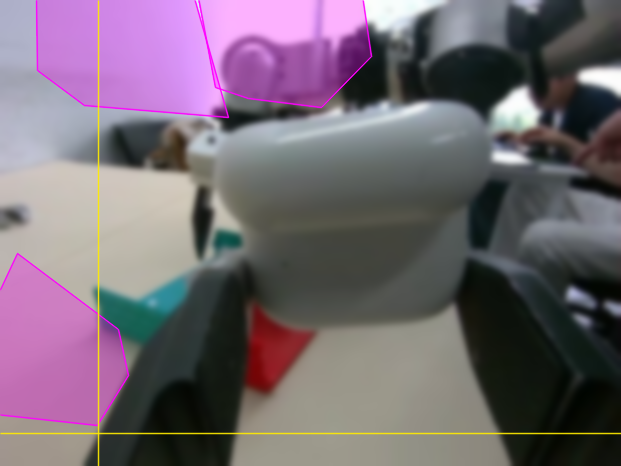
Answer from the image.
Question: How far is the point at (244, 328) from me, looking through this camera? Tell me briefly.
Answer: Roughly 3.4 in from the viewpoint.

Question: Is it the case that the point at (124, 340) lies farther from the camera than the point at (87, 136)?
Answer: no

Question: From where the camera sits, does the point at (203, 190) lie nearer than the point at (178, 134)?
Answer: yes

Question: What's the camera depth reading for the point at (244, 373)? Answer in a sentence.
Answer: It's about 3.3 in away.

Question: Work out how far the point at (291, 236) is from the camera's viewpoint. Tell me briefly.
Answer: 3.3 in, roughly.

